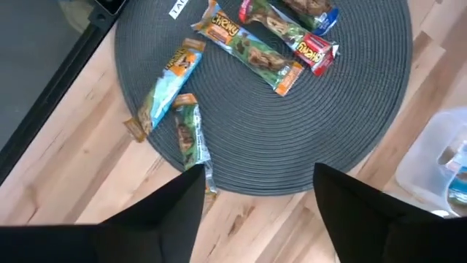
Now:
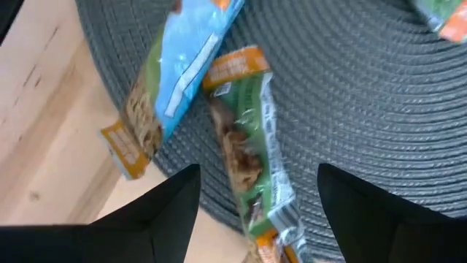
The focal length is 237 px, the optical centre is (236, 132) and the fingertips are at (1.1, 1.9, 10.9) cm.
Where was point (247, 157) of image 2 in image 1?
[187, 137]
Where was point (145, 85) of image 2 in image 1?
[147, 106]
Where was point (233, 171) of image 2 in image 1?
[181, 142]
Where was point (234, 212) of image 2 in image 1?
[182, 163]
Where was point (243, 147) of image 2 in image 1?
[186, 133]
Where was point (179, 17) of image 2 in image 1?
[162, 79]
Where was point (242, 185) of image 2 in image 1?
[184, 148]
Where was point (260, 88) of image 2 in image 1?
[193, 109]
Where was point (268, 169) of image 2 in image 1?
[196, 143]
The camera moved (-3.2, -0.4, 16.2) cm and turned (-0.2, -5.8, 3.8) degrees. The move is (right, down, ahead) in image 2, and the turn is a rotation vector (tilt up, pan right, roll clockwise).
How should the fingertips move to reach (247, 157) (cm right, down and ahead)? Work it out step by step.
In image 1: (187, 137)
Lens distortion: small
Without the rotation = (187, 137) rotated by (0.2, 5.8, -3.8) degrees = (212, 138)
Parallax in x = 212 - 247 = -35 px
Pixels from centre = 212 - 236 = -24 px
Depth = (focal length · move right - pixels from centre · move ahead) / parallax = (237 · (-3.2) - (-24) · 16.2) / (-35) = (-758.4 - (-388.8)) / (-35) = -369.6 / (-35) = 10.6 cm
Right of the camera = (x - centre x) · depth / focal length = (247 - 236) · 10.6 / 237 = 0.5 cm
Down from the camera = (y - centre y) · depth / focal length = (157 - 132) · 10.6 / 237 = 1.1 cm
Offset = (right, down, depth) - fingertips = (0.5, 1.1, 10.6) - (1.1, 1.9, 10.9) = (-0.6, -0.8, -0.3) cm
If I closed now, would that point be between the fingertips? yes
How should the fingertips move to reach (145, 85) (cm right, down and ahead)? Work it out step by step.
In image 1: (147, 106)
Lens distortion: small
Without the rotation = (147, 106) rotated by (0.2, 5.8, -3.8) degrees = (172, 111)
Parallax in x = 172 - 145 = 27 px
Pixels from centre = 172 - 236 = -64 px
Depth = (focal length · move right - pixels from centre · move ahead) / parallax = (237 · (-3.2) - (-64) · 16.2) / 27 = (-758.4 - (-1036.8)) / 27 = 278.4 / 27 = 10.3 cm
Right of the camera = (x - centre x) · depth / focal length = (145 - 236) · 10.3 / 237 = -4.0 cm
Down from the camera = (y - centre y) · depth / focal length = (85 - 132) · 10.3 / 237 = -2.0 cm
Offset = (right, down, depth) - fingertips = (-4.0, -2.0, 10.3) - (1.1, 1.9, 10.9) = (-5.1, -3.9, -0.6) cm
If I closed now, would that point be between the fingertips? no
